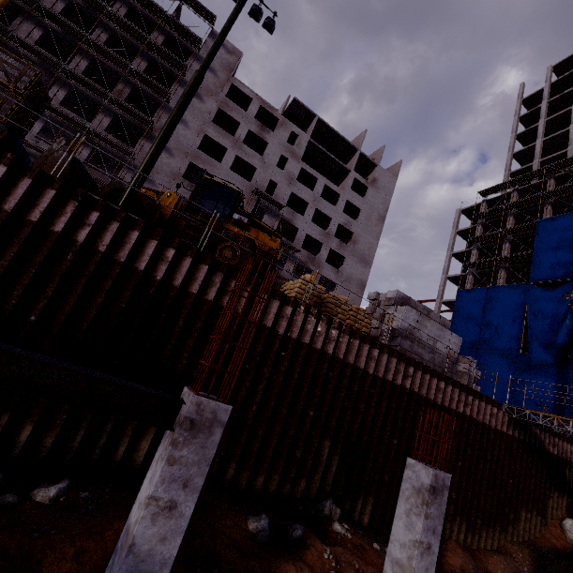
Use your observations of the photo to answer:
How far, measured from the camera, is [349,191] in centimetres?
4331

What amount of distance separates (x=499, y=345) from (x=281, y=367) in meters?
32.9

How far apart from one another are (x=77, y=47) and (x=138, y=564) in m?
39.0

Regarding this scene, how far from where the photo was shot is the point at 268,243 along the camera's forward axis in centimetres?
1257

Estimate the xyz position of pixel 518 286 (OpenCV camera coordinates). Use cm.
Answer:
(2570, -1, 3366)

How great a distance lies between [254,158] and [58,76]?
19873mm

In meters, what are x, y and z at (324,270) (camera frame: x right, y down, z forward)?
(4.91, -2.12, 39.76)

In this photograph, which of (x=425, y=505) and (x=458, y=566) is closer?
(x=425, y=505)

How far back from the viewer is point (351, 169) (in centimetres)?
4451

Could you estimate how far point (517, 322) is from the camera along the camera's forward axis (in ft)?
105

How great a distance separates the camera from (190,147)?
33.3m

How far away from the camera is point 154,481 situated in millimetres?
3698

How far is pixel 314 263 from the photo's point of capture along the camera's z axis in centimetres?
3920

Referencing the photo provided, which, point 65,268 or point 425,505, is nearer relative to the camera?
point 425,505

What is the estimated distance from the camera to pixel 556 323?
95.0 feet

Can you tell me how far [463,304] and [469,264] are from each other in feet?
20.4

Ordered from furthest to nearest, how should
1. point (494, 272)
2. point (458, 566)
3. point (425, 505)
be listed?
point (494, 272)
point (458, 566)
point (425, 505)

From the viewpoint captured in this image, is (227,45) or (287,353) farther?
(227,45)

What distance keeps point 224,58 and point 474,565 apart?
157 feet

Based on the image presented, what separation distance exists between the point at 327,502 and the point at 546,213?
43.4 meters

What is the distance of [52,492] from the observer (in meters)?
5.80

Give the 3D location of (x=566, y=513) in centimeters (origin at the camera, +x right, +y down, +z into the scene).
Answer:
(1514, 1226, 1620)

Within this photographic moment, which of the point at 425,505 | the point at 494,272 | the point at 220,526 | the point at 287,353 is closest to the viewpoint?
the point at 425,505
